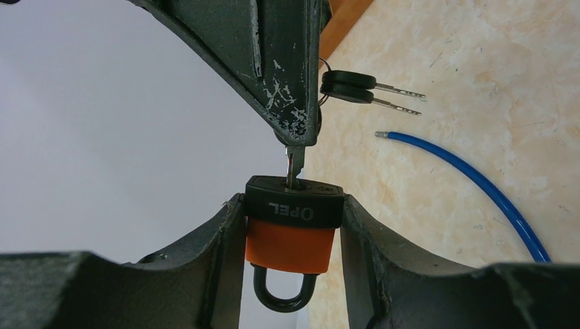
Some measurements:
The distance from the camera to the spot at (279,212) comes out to 13.0 centimetres.
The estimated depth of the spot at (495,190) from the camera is 31.5 centimetres.
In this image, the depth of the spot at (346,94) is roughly 13.5 centimetres.
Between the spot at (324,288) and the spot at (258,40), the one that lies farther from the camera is the spot at (324,288).
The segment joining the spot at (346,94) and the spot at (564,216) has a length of 27.1 centimetres.
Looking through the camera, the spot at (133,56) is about 60.2 centimetres away.
